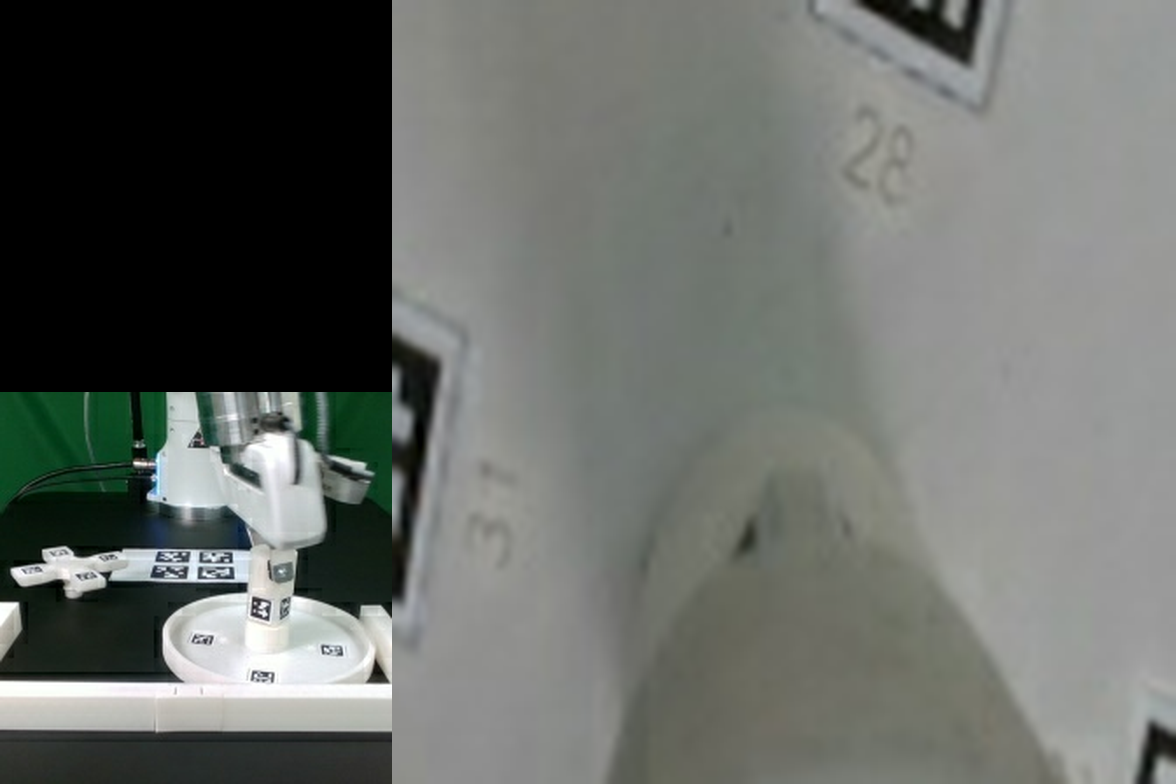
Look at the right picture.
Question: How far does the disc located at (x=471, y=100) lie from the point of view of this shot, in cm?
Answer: ~14.3 cm

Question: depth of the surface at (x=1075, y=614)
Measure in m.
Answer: ~0.155 m

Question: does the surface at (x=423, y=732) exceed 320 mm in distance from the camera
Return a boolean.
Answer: false

